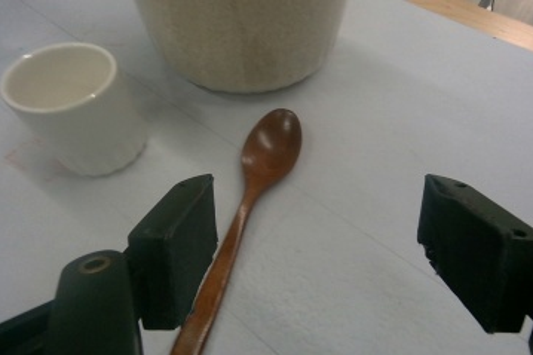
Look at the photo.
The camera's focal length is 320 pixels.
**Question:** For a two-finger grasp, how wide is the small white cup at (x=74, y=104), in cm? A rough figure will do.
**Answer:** Approx. 6 cm

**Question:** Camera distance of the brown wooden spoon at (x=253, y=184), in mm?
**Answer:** Approx. 225 mm

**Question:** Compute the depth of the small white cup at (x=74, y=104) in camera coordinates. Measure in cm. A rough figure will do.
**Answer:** Approx. 18 cm

